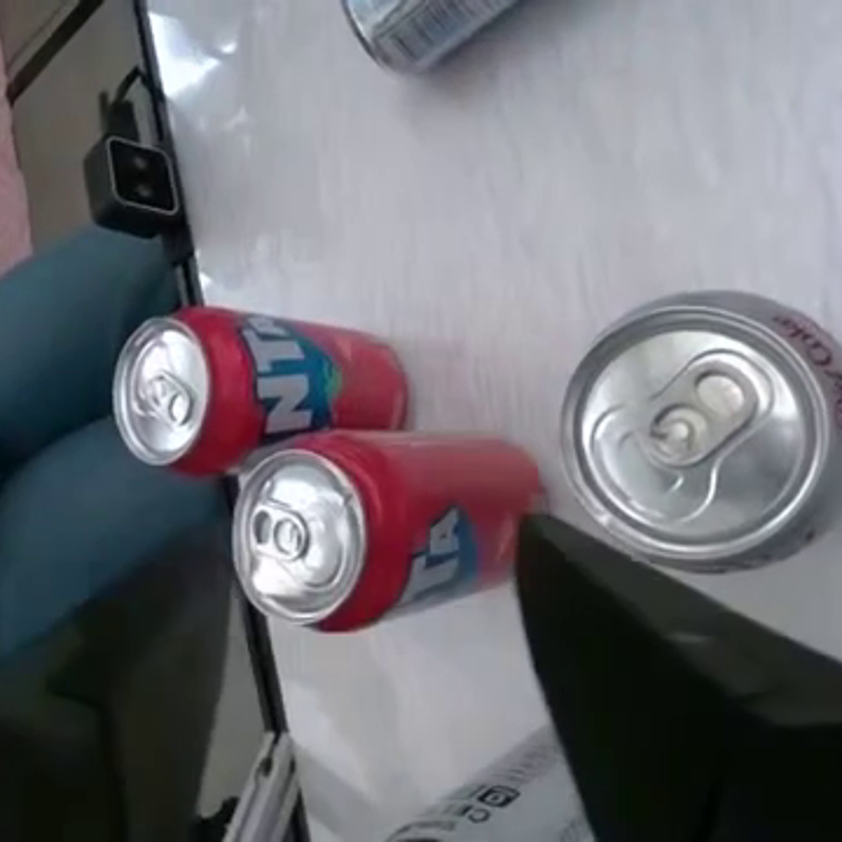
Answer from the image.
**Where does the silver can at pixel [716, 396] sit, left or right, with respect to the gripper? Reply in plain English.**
Relative to my fingers, the silver can at pixel [716, 396] is on my right.

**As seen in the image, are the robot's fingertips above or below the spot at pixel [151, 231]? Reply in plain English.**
In the image, the robot's fingertips are below the spot at pixel [151, 231].

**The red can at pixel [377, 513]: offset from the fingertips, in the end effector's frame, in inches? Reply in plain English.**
The hand-frame displacement from the fingertips to the red can at pixel [377, 513] is 0.3 in right, 1.8 in down and 4.0 in forward.

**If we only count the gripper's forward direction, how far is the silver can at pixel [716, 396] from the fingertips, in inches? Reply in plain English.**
The remaining forward travel before the fingers are even with the silver can at pixel [716, 396] is 2.2 in.

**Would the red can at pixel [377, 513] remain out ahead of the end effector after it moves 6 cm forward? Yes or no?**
Yes

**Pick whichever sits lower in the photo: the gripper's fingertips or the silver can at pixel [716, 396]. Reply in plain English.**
In the photo, the gripper's fingertips appear lower than the silver can at pixel [716, 396].

